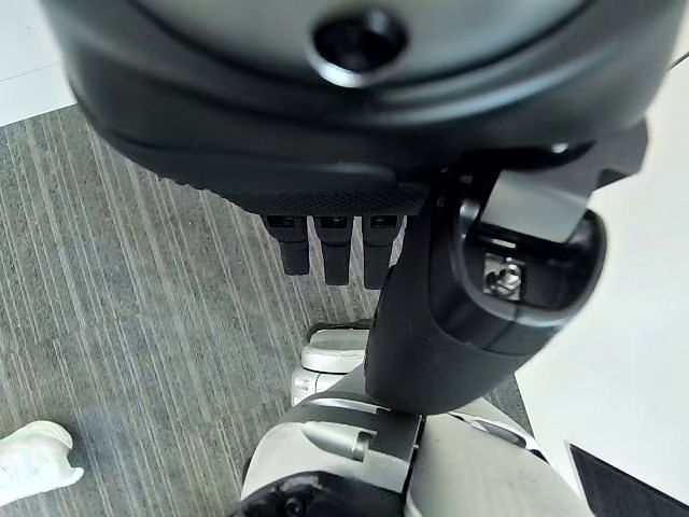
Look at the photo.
distance camera the spot at column 482, row 435 About 13.0 cm
How far is the spot at column 182, row 392 from the spot at column 226, row 349? About 10.5 cm
What's the length of the vector from the spot at column 206, row 346 to the spot at column 406, row 400? About 56.0 cm
What's the depth to the spot at column 542, row 372? About 50.2 cm
how far is the spot at column 504, row 492 from the spot at column 482, row 435 in real life About 2.9 cm
Looking at this photo, is the spot at column 182, row 392 or the spot at column 406, row 400 farther from where the picture was taken? The spot at column 182, row 392
depth from camera for the spot at column 206, row 346 About 58.1 cm
Depth-wise, which is further back, the spot at column 226, row 349 or the spot at column 504, row 492? The spot at column 226, row 349
